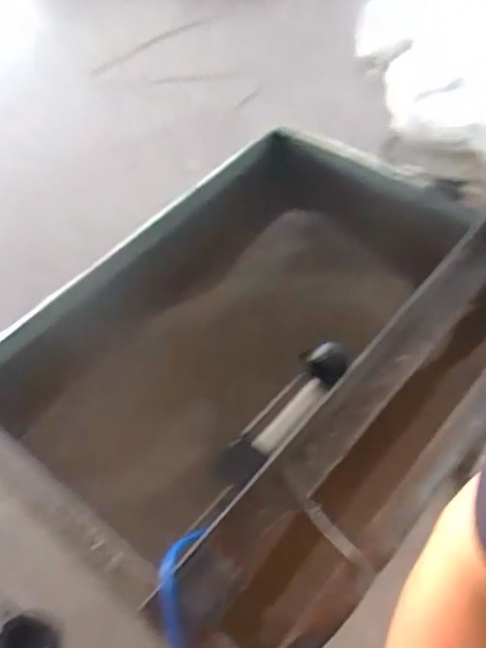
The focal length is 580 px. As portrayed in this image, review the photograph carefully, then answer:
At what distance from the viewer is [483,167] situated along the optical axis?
81.54 inches

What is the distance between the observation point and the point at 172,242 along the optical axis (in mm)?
1054

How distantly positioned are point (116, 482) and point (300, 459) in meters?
0.31

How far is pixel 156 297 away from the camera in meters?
1.08

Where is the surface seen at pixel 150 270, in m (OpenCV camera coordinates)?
(-0.163, -0.091, 1.050)

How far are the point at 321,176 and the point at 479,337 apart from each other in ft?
1.29

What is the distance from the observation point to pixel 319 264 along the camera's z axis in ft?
3.18

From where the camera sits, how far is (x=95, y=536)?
0.63 m

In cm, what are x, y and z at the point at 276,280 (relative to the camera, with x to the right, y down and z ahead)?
(6.2, -7.6, 105.7)

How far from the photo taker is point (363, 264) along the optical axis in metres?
0.95

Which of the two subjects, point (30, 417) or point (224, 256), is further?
point (224, 256)

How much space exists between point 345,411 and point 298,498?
0.12m

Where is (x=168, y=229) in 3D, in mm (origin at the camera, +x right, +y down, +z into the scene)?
(-127, -162, 1036)

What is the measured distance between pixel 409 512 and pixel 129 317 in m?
0.64

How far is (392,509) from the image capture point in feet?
1.96

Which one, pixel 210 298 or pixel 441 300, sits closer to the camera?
pixel 441 300

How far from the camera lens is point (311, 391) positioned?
0.85 metres

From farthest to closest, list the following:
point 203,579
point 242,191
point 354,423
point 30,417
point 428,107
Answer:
1. point 428,107
2. point 242,191
3. point 30,417
4. point 354,423
5. point 203,579

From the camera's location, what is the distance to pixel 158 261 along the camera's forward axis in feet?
3.45

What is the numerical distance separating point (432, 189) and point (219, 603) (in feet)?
2.21

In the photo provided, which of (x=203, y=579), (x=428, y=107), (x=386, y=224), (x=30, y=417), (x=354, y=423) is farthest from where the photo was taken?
(x=428, y=107)

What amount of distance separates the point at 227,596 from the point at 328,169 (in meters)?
0.74

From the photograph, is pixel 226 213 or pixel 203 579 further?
pixel 226 213
